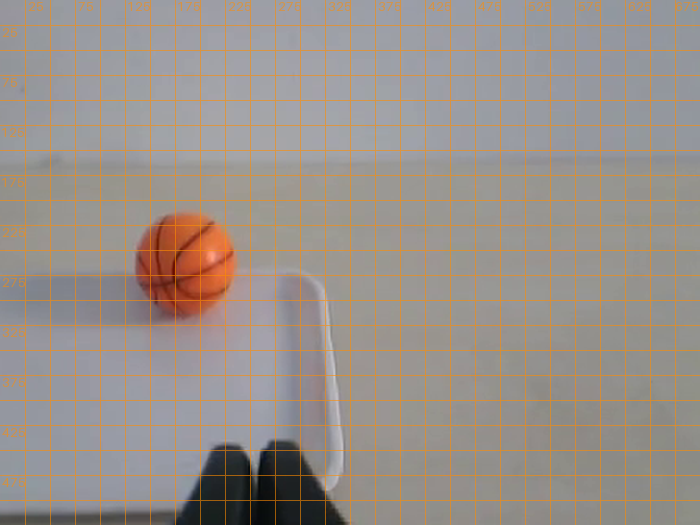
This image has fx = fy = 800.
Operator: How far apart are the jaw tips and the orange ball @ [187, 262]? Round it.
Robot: approx. 34 centimetres
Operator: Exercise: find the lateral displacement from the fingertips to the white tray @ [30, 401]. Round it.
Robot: left: 12 centimetres
